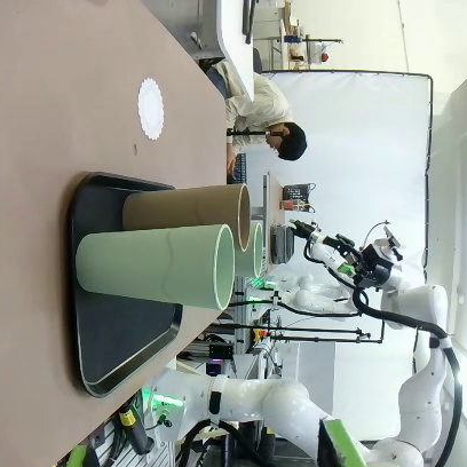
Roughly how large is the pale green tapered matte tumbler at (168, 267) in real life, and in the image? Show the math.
Physical size: about 16.4 cm
Edges: (76, 267), (234, 267)
Apparent size = 234 - 76 = 158 px
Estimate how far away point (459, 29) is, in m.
3.256
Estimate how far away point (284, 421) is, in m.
0.880
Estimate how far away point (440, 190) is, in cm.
338.6
